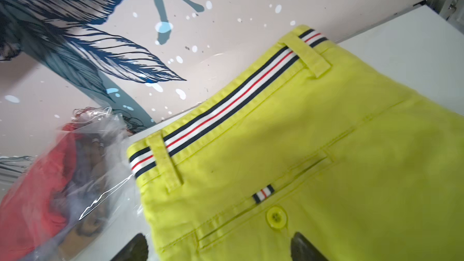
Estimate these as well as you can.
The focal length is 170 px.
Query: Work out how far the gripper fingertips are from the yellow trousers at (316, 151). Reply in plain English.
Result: My estimate: 105 mm.
